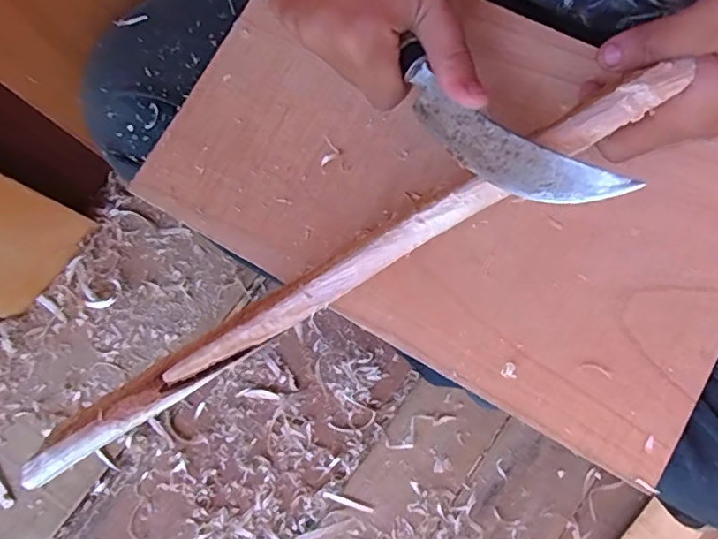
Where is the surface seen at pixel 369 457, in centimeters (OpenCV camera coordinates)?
(1.0, 16.9, 50.7)

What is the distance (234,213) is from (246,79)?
8.5cm

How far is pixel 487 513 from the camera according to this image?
0.50 metres

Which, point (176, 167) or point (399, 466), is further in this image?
point (399, 466)

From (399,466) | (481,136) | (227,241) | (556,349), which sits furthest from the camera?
(399,466)

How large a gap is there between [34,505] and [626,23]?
603mm

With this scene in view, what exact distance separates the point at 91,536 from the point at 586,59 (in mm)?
551

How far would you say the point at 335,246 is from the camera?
315 millimetres

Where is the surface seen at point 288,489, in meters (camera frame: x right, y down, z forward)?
(-0.064, 0.199, 0.509)

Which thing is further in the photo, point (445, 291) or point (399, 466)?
point (399, 466)

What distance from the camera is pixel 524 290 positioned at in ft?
0.98

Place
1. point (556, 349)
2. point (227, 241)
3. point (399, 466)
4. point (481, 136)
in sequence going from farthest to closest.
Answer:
point (399, 466), point (227, 241), point (556, 349), point (481, 136)

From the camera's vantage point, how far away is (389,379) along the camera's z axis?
523 mm

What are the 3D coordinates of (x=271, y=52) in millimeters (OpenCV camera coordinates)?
(-54, -133, 340)

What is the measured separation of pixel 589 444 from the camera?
0.28 metres

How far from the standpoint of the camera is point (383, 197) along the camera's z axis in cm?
31.7

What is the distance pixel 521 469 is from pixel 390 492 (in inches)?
4.73

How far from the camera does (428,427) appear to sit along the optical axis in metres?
0.51

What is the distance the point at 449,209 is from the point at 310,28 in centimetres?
10.5

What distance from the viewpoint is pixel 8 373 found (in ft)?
1.73

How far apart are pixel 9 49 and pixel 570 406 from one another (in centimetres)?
40.1

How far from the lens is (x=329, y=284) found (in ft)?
0.87

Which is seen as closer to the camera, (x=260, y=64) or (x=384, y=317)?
(x=384, y=317)
